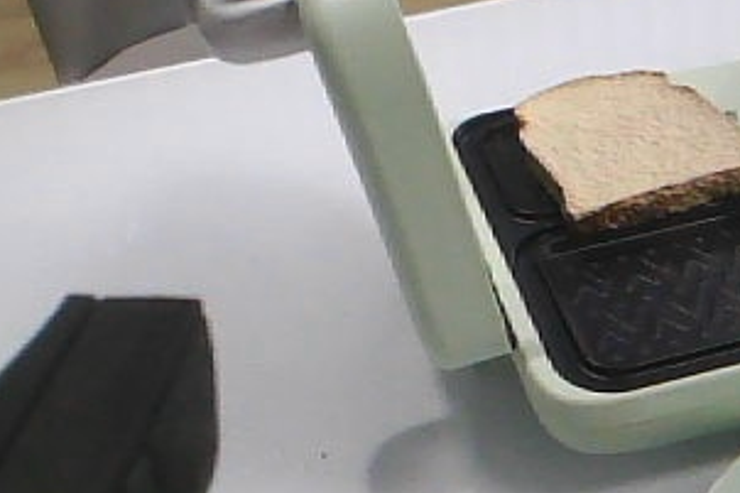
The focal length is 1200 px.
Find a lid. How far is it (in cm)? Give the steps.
Pixel: (349, 11)
Edges: (339, 117), (424, 86)
Size in the image = √((424 − 339)² + (117 − 86)²) = 90 px
Real size ≈ 2.9 cm
Depth = focal length × real size / size in the image = 1200 × 2.9 / 90 = 38.7 cm
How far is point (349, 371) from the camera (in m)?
0.58
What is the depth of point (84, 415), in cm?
8.9
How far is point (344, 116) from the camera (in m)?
0.38
